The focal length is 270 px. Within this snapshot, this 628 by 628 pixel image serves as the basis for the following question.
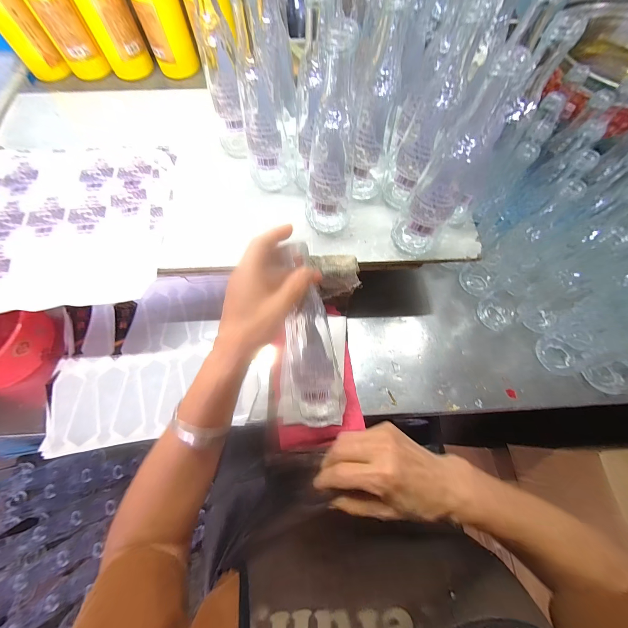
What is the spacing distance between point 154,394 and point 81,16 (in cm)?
69.0

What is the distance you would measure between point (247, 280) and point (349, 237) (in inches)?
8.45

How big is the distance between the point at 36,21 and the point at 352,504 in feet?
3.011

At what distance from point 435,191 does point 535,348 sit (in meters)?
0.348

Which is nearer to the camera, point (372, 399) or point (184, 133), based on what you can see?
point (372, 399)

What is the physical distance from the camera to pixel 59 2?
46.7cm

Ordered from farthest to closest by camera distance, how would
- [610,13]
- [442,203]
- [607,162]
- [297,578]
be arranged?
[610,13]
[607,162]
[442,203]
[297,578]

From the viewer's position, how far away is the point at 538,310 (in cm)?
47.0

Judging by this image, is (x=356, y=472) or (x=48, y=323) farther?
(x=48, y=323)

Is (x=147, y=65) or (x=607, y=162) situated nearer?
(x=607, y=162)

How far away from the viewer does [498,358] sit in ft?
1.483

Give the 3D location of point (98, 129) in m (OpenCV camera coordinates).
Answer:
(-0.384, -0.328, 0.475)

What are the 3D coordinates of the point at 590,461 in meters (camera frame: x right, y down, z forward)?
(0.472, 0.252, 0.457)

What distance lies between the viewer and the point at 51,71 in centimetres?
54.1

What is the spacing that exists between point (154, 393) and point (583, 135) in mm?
716

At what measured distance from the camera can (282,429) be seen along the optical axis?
344mm

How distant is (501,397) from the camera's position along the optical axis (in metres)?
0.422

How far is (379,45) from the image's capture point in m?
0.273

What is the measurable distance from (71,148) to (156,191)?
201 millimetres

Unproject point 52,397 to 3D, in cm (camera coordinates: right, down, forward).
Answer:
(-39.8, 12.8, 40.6)

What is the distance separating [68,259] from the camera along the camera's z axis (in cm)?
37.3

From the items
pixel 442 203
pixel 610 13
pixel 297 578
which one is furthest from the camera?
pixel 610 13

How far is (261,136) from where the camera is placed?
35.0 centimetres
